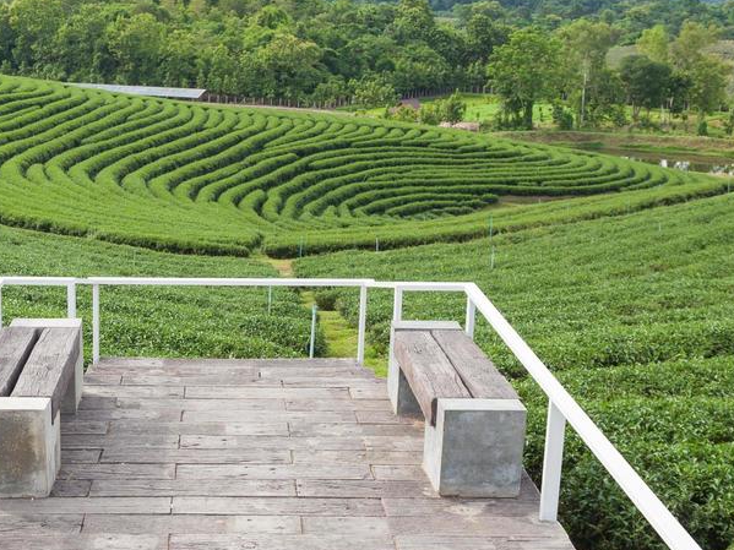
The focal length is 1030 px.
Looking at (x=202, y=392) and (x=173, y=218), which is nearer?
(x=202, y=392)

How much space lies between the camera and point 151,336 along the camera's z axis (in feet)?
40.7

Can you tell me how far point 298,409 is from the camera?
757 centimetres

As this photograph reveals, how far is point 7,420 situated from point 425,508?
248 cm

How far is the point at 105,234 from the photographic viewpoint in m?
31.5

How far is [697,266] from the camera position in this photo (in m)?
22.6

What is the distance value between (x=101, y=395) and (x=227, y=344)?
4695 mm

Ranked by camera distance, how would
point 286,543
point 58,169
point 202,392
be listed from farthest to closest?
point 58,169 > point 202,392 > point 286,543

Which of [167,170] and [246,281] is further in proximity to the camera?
[167,170]

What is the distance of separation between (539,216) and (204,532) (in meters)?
37.0

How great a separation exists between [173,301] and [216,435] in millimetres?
11676

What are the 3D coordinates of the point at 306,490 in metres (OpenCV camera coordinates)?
(-0.37, 1.31, 6.23)

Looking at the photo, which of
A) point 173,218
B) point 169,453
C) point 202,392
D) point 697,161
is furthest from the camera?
point 697,161

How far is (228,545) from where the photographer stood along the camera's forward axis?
17.9 ft

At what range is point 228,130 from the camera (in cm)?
6193

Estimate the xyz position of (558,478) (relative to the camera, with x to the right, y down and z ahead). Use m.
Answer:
(1.07, 1.16, 5.98)

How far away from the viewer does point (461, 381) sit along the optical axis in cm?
655

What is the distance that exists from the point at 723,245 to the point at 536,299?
30.1 ft

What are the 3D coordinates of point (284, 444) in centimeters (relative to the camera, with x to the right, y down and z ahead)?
(-57, 115, 692)

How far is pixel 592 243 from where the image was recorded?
29577 mm

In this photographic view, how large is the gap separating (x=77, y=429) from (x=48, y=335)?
2.31ft

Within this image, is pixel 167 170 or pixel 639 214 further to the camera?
pixel 167 170

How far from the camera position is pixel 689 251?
25777mm
